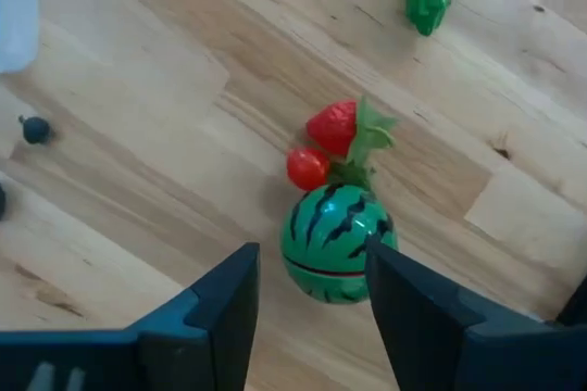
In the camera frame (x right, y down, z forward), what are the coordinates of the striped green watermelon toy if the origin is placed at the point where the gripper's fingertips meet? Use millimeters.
(15, 2, 57)
